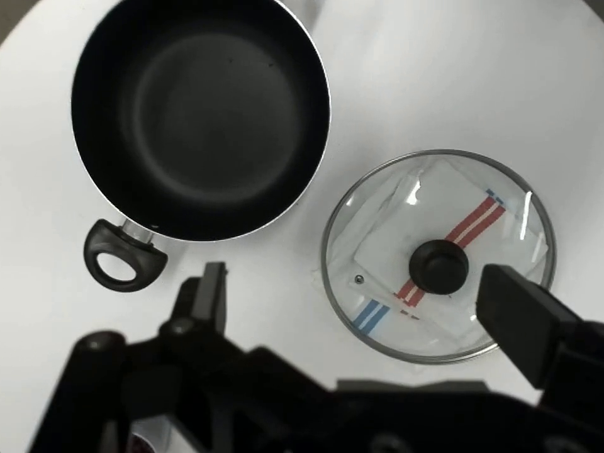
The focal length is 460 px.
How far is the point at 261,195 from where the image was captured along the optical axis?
53.8 centimetres

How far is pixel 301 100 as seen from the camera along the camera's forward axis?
0.512 metres

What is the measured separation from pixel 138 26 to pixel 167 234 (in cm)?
21.7

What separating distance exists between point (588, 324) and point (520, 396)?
1.845 feet

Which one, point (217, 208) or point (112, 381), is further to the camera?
point (217, 208)

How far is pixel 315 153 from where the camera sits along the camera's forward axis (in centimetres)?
47.6

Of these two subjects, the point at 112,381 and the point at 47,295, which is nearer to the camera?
the point at 112,381

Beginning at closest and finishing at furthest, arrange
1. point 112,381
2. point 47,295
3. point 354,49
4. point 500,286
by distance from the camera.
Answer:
point 112,381 < point 500,286 < point 354,49 < point 47,295

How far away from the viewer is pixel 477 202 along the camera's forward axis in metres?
0.529

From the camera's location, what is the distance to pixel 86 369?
0.095m

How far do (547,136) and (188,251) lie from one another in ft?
1.436

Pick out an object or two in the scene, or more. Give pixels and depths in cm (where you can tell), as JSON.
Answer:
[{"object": "black pot", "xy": [216, 119], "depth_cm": 53.0}, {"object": "striped cloth", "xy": [477, 223], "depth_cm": 53.5}, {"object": "glass lid", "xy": [423, 220]}]

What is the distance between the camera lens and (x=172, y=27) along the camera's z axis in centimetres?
49.2

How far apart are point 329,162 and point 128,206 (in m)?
0.233

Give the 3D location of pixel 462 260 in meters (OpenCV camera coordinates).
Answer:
(0.170, 0.037, 0.509)

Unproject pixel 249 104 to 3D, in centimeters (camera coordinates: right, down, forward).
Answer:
(-6.1, -14.0, 52.7)

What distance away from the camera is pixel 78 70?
43.5 cm

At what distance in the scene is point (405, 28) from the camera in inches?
20.44
